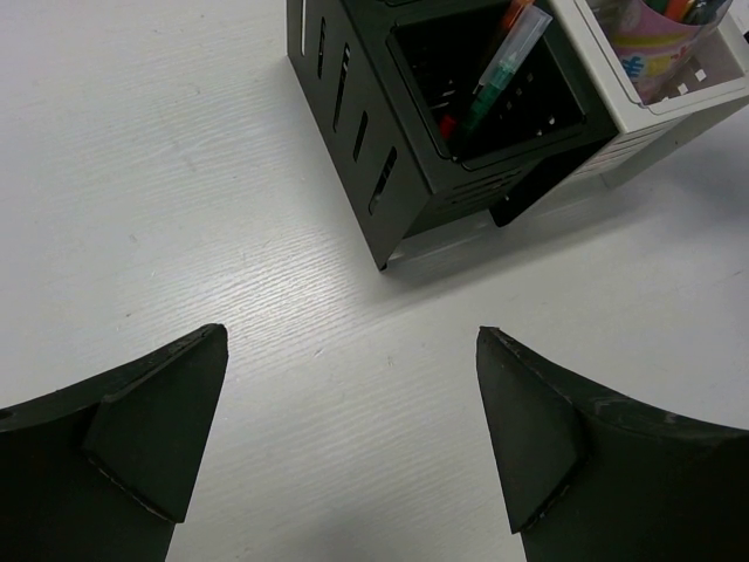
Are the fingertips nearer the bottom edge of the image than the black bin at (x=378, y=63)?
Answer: Yes.
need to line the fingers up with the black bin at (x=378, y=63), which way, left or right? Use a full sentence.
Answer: For alignment with the black bin at (x=378, y=63), the direction of travel is right.
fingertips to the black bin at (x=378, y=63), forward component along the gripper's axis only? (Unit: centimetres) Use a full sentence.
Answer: The forward distance from the fingertips along the tool axis to the black bin at (x=378, y=63) is 14.0 cm.
